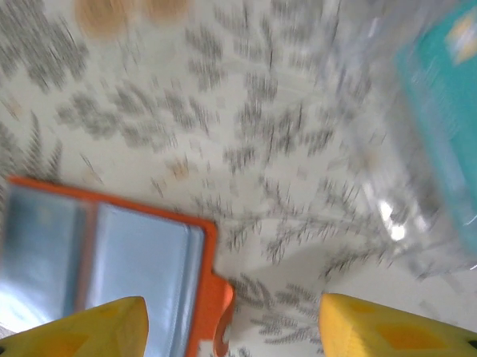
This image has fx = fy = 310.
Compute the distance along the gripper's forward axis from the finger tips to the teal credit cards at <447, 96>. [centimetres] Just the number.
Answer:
4.3
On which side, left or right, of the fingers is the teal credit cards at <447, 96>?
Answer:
right
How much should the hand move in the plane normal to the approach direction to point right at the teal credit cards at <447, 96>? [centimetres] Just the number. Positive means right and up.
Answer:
[7.6, 5.6]
